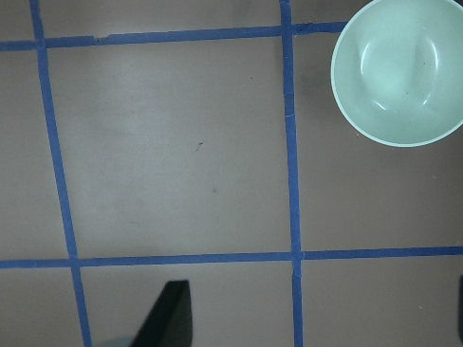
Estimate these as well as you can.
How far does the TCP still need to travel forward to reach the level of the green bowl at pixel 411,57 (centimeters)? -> 27.9 centimeters.
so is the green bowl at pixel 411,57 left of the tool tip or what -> No.
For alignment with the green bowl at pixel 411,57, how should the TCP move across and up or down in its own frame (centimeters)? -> 10.3 centimeters to the right / 10.0 centimeters up.
